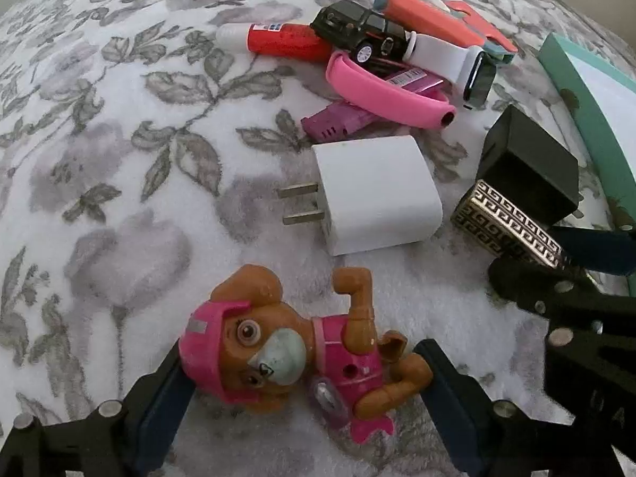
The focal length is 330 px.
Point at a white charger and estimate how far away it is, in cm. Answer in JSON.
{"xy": [378, 195], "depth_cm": 11.2}
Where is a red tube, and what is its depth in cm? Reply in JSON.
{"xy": [298, 42], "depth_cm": 15.8}
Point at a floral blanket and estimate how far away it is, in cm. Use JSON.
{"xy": [97, 164], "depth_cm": 14.6}
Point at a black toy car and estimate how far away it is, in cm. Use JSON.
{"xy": [357, 30], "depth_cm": 12.7}
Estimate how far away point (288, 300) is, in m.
0.125
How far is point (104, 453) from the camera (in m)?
0.054
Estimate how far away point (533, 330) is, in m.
0.121
